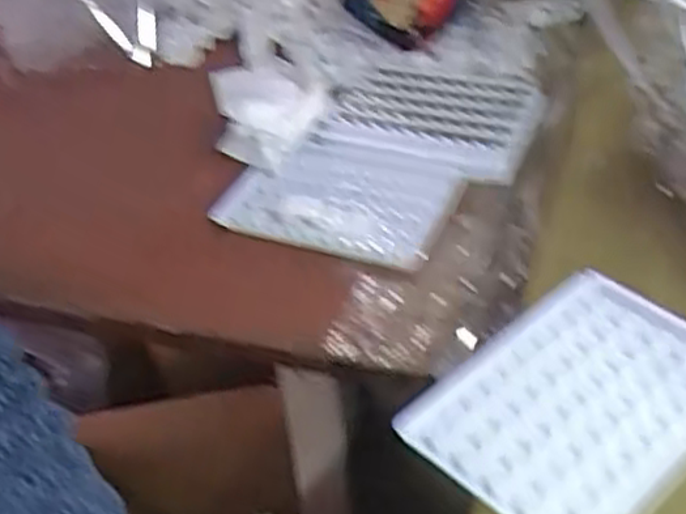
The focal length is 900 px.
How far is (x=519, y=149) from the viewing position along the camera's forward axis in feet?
1.77

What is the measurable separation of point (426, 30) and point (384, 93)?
0.08 meters

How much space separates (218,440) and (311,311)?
25.04 inches

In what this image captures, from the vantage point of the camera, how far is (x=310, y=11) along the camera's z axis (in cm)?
72.2

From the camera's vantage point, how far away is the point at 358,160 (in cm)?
57.3

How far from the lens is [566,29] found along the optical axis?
24.89 inches

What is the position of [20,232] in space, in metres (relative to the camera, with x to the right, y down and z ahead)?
(-0.198, -0.015, 0.579)

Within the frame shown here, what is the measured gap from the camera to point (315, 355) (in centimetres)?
46.2

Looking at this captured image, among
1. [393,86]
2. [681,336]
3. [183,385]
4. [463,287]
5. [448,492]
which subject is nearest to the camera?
[681,336]

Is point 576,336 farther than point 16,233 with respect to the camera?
No

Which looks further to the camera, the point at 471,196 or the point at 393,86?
the point at 393,86

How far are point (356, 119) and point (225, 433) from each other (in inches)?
22.57

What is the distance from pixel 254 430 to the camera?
1.05 m

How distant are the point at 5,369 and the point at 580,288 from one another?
0.804ft

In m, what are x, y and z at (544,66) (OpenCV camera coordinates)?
(0.144, -0.137, 0.635)

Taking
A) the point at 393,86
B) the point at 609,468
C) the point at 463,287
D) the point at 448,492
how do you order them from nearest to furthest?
the point at 609,468 → the point at 463,287 → the point at 393,86 → the point at 448,492

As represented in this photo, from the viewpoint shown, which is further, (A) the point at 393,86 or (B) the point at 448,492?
(B) the point at 448,492

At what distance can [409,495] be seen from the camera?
0.73 meters

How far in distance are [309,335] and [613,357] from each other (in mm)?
159

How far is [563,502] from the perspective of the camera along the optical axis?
0.33 meters

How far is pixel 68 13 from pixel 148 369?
1.663 ft

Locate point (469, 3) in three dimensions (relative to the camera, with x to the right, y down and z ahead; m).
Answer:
(0.094, -0.187, 0.659)

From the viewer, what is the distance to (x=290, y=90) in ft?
1.92
